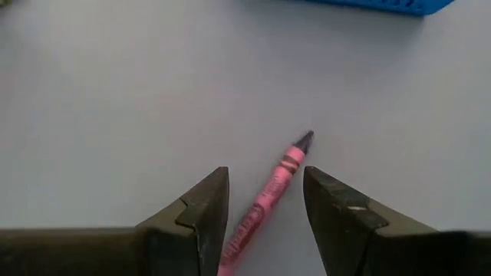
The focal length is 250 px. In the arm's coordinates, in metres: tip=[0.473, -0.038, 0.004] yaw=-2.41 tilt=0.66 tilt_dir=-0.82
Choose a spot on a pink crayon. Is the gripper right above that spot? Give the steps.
Pink crayon: at (268, 198)
Spot straight below the gripper: (267, 180)
Offset right in the image ≈ 0.000 m
Offset up in the image ≈ -0.007 m
Image right, in the arm's axes = (cos(yaw), sin(yaw)) = (cos(-2.41), sin(-2.41)) = (-0.744, -0.668)
Image up, in the arm's axes = (-sin(yaw), cos(yaw)) = (0.668, -0.744)
Move = offset right · image right + offset up · image up = 0.000 · (-0.744, -0.668) + (-0.007) · (0.668, -0.744) = (-0.005, 0.005) m
Goal = tip + move = (0.473, -0.038) + (-0.005, 0.005) = (0.468, -0.033) m
Length of the move = √((-0.005)² + 0.005²) = 0.007 m
Lined up (within 0.02 m)? 0.007 < 0.02, so yes
